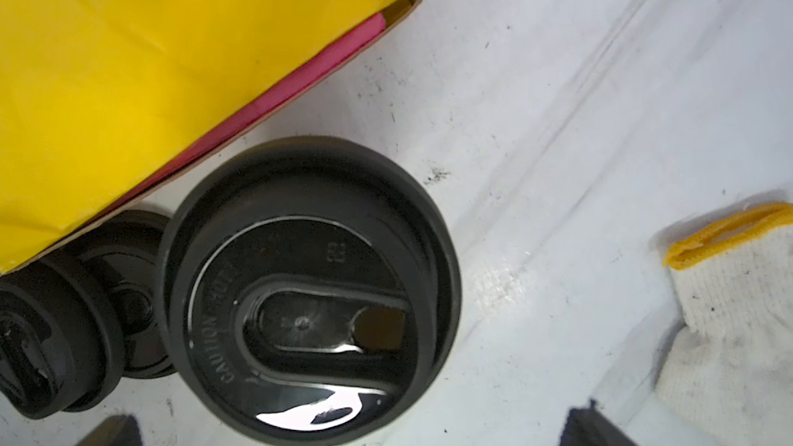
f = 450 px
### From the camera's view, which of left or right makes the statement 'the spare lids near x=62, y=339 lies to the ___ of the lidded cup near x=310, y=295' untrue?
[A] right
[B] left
[A] right

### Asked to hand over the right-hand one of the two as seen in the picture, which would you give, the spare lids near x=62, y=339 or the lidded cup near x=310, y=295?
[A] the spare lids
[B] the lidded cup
[B] the lidded cup

